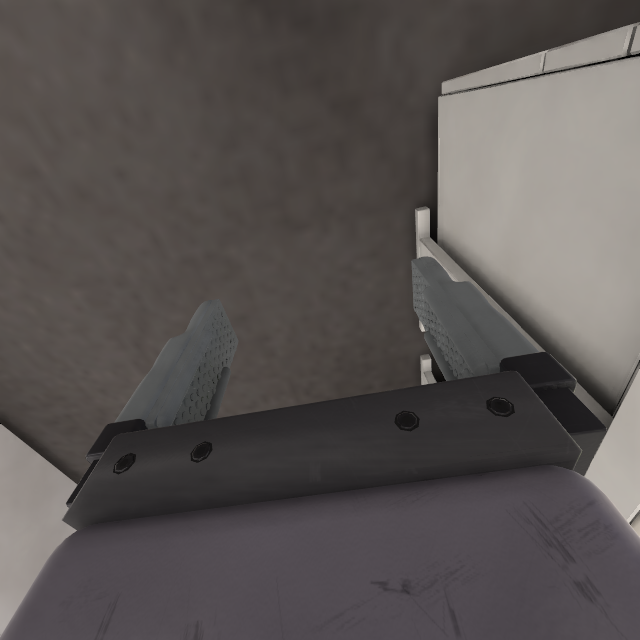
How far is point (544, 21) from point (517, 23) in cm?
5.2

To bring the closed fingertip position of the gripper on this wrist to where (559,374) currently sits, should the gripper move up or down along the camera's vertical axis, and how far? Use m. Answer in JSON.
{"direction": "down", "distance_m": 0.021}

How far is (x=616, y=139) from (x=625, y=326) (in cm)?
17.0

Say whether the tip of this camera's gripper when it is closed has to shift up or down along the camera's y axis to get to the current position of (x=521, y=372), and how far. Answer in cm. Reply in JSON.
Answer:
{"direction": "down", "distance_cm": 2.1}

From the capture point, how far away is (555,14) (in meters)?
0.57

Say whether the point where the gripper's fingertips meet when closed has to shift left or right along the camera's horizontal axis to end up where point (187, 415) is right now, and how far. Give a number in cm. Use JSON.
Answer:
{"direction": "left", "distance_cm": 4.5}

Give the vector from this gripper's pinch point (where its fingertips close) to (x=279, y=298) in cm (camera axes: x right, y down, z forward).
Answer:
(-12.1, -5.6, 75.2)

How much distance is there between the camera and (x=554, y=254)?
14.40 inches

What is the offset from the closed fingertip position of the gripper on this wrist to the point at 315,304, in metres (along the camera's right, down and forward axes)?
(-0.013, -0.039, 0.766)

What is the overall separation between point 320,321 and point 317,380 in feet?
0.85

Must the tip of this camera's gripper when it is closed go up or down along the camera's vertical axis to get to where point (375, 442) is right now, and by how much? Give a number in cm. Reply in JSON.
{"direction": "down", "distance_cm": 3.2}

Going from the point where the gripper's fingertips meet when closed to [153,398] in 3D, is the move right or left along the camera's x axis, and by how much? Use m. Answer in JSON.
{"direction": "left", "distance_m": 0.052}

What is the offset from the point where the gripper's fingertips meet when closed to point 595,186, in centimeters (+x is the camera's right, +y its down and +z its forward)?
(27.0, -12.2, 14.0)

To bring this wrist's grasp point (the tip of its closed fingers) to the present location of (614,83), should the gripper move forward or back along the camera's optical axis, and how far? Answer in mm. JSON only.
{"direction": "forward", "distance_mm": 103}

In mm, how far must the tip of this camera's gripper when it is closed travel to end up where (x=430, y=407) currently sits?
99

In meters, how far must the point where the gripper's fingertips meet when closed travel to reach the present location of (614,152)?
0.32

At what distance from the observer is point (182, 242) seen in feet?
2.64

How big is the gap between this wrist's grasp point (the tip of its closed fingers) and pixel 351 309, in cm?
78.5

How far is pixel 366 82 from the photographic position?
625 mm

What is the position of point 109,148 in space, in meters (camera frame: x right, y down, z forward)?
(-0.478, -0.390, 0.681)
